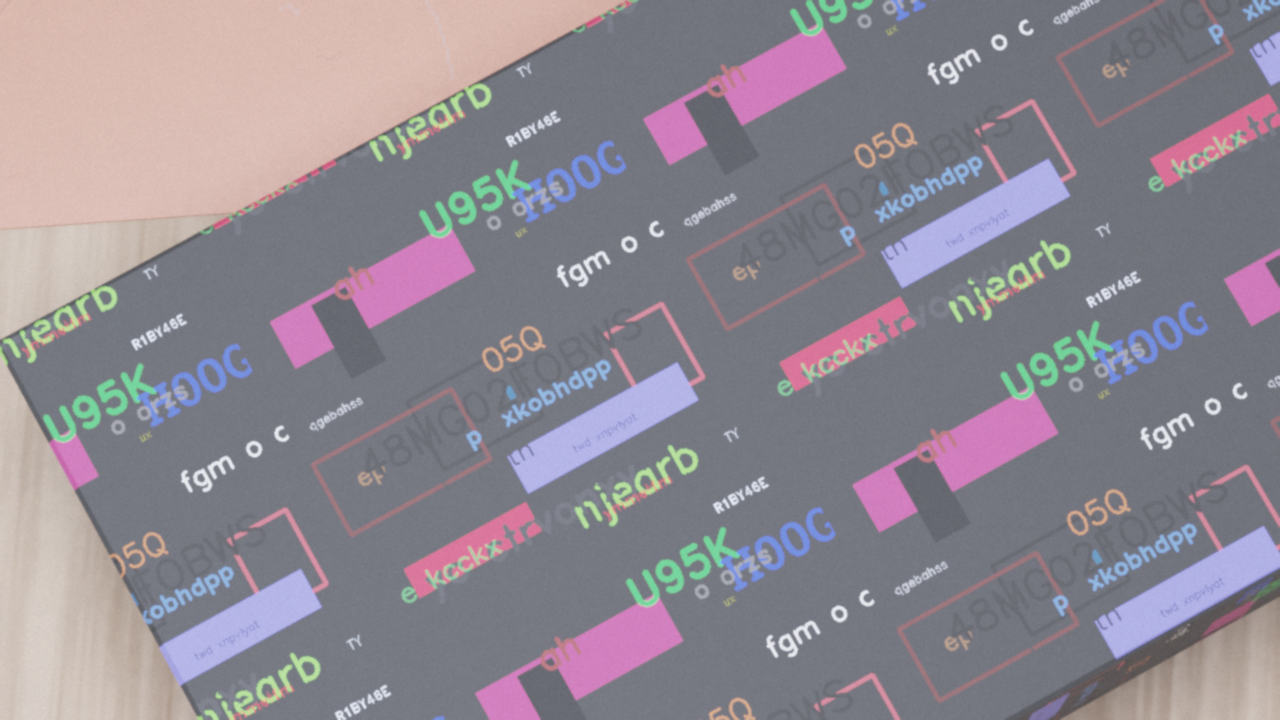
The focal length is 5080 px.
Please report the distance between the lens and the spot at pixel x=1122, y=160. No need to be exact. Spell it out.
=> Seven hundred twenty-five millimetres.
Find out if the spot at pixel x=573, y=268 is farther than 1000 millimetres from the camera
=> No.
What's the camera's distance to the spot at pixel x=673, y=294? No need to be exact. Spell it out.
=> Seven hundred twenty-one millimetres.
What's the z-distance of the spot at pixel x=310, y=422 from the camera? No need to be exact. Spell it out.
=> Seven hundred eighteen millimetres.
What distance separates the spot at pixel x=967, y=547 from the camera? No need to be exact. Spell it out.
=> Seven hundred fifteen millimetres.
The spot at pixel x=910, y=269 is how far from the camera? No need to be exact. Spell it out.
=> Seven hundred twenty-two millimetres.
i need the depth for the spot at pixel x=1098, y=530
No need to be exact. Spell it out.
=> Seven hundred fifteen millimetres.
